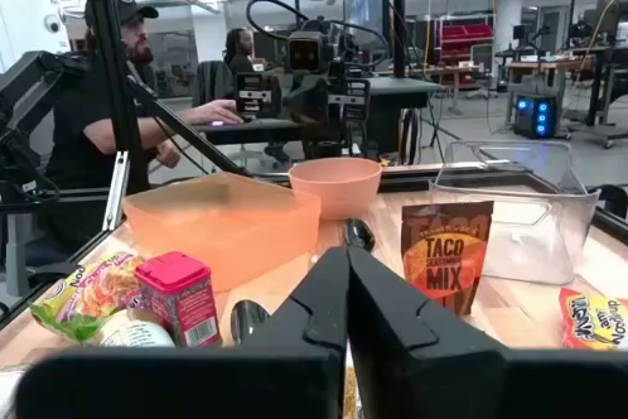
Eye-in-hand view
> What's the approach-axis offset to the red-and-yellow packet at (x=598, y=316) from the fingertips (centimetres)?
17.3
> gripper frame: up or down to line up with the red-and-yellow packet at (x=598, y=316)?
down
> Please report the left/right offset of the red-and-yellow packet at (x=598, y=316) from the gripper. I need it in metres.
right by 0.220
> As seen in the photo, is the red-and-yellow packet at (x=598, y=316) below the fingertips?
yes
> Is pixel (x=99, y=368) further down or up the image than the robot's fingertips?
down
